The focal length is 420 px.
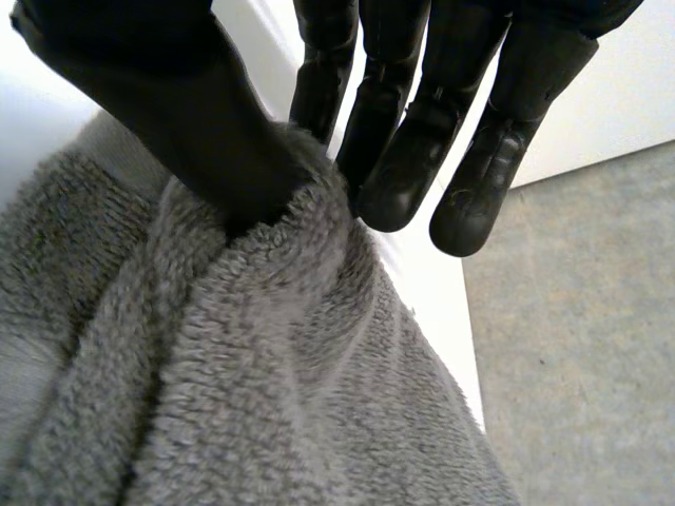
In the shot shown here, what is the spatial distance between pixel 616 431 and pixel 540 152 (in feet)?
1.546

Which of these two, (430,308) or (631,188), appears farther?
(631,188)

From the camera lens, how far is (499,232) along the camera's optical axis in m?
0.805

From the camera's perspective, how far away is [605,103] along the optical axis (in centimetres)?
67.1

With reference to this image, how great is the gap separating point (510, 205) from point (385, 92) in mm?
773

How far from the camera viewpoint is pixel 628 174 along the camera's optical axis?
736mm

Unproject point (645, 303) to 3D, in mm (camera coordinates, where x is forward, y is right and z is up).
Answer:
(608, 461, -79)

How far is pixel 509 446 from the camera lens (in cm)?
59.6

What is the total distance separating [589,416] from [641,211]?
14.05 inches

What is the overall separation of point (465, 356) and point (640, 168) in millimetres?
469

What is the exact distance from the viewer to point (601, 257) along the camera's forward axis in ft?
2.226

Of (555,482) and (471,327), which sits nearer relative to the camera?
(555,482)

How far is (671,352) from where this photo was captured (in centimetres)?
56.0

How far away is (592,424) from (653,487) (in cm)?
8.6

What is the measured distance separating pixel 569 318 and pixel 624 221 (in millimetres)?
199

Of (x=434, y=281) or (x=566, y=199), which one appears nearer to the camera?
(x=434, y=281)

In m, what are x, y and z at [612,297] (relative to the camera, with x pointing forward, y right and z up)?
(0.636, 0.430, -0.075)

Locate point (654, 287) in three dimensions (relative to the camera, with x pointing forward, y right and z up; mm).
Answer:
(613, 478, -56)

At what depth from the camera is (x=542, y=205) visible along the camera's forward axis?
31.14 inches

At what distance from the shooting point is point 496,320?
710 millimetres

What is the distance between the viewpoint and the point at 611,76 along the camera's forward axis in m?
0.632
